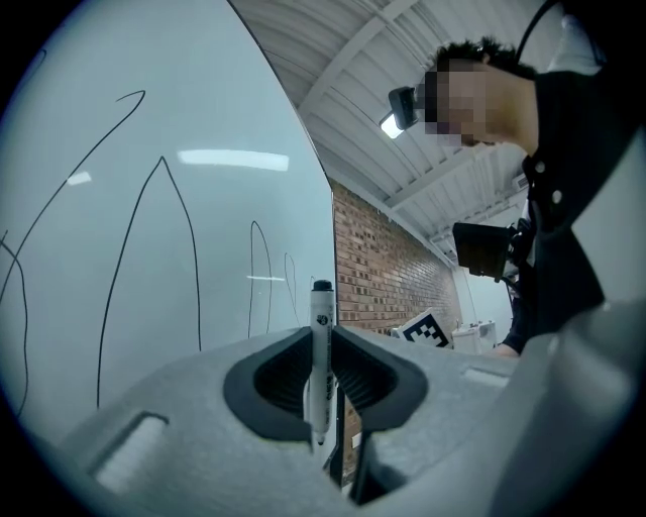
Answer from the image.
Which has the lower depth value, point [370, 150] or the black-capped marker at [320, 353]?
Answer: the black-capped marker at [320, 353]
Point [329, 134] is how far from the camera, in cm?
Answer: 137.5 centimetres
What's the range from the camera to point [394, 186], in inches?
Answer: 78.6 inches
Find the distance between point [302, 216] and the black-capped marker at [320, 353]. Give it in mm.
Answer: 253 millimetres
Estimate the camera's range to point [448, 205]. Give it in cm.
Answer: 224.9 centimetres
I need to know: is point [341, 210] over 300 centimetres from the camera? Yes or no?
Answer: no
